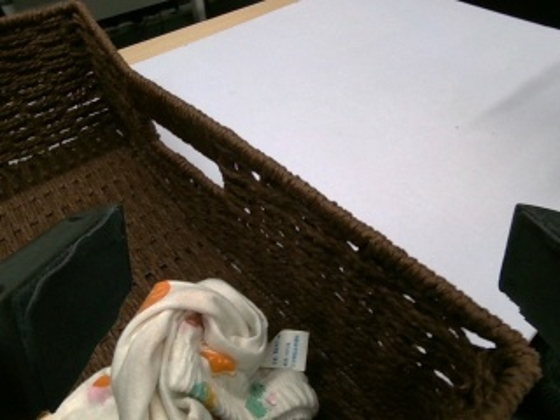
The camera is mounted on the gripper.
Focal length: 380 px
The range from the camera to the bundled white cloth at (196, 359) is 156mm.
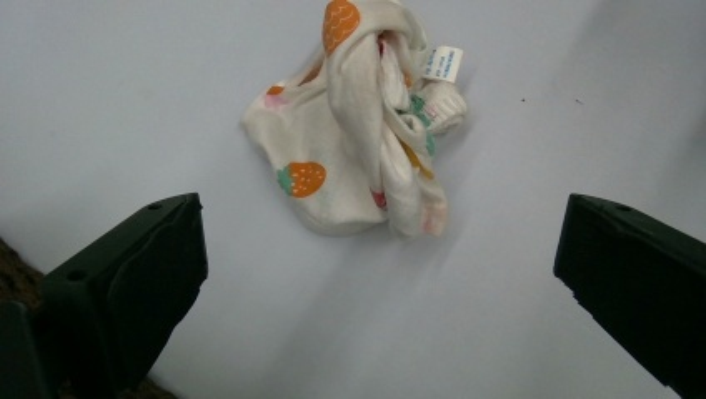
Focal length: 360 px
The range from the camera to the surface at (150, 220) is 74mm.
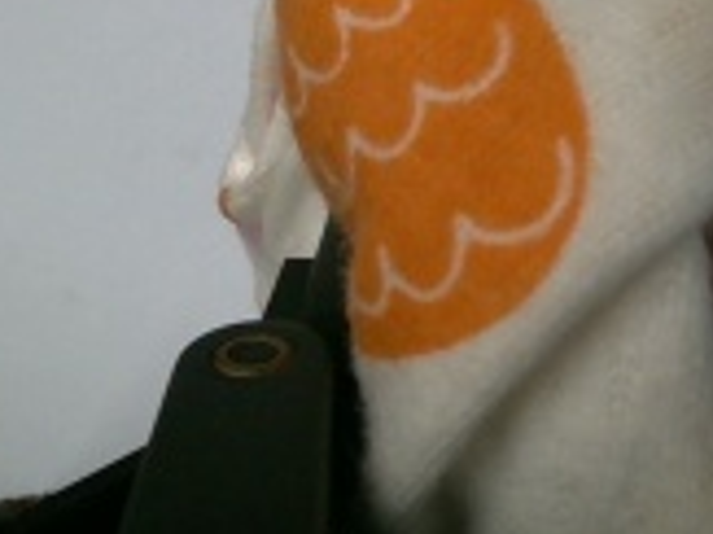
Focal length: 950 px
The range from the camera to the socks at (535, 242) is 67mm.
